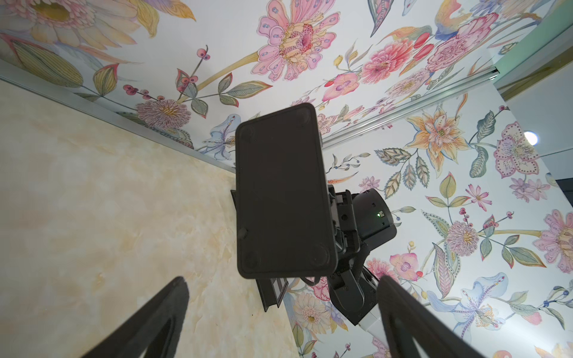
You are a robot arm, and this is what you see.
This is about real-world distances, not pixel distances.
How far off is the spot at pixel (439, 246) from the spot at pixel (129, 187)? about 0.850 m
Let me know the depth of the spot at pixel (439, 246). about 0.666 m
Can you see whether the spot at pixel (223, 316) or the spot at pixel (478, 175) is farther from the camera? the spot at pixel (478, 175)
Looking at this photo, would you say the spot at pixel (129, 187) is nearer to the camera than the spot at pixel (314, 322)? yes
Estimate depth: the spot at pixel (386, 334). about 0.088 m
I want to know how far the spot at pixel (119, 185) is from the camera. about 0.258 m
